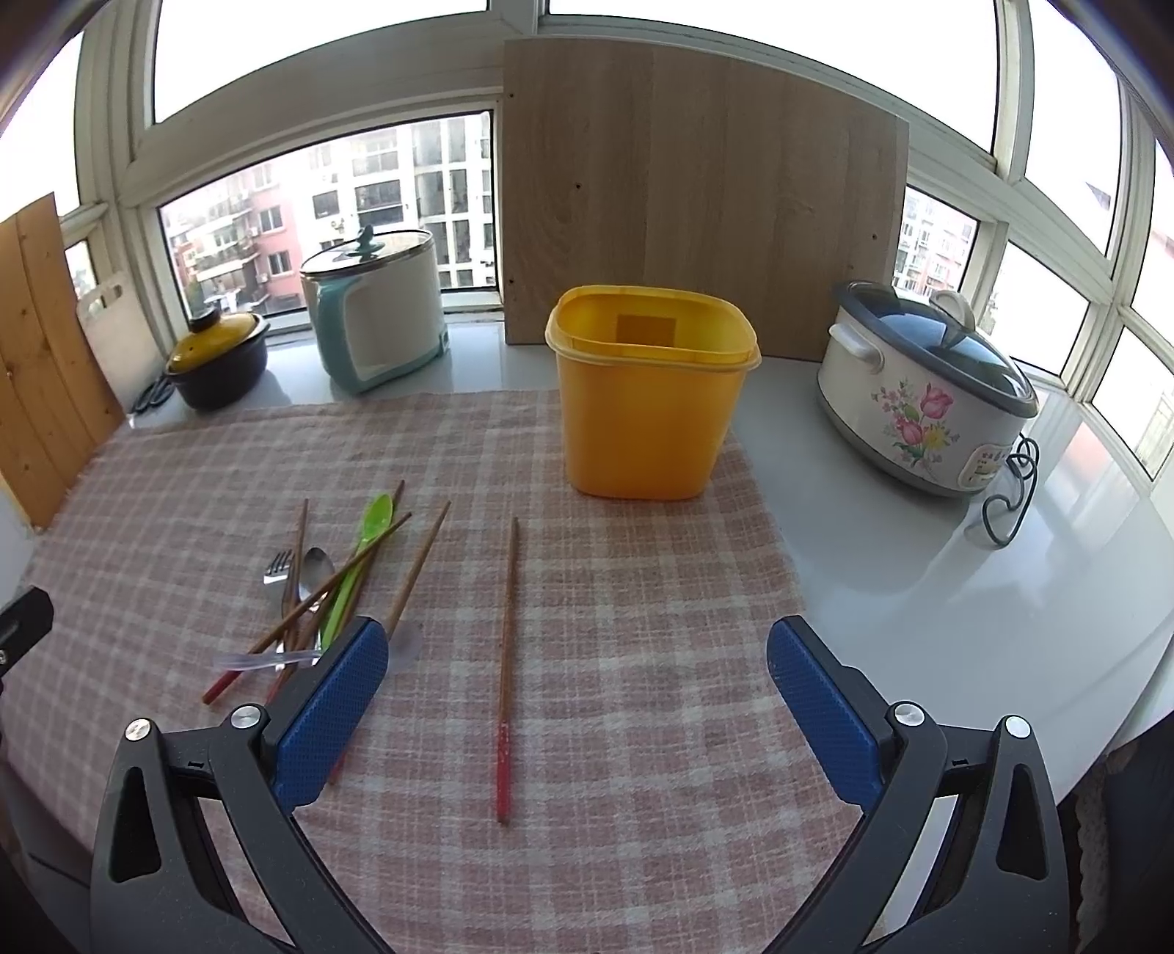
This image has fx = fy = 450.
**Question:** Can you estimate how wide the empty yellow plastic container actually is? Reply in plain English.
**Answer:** It measures about 12.2 centimetres.

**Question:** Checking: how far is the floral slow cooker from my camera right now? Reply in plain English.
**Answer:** It's 30.5 centimetres away.

